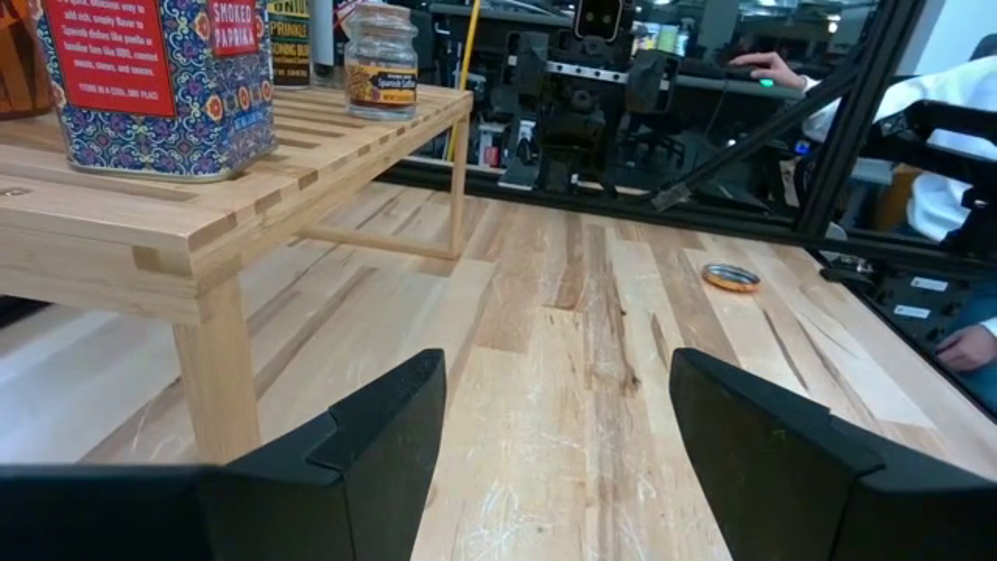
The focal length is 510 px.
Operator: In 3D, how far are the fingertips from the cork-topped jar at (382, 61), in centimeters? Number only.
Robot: 23.6
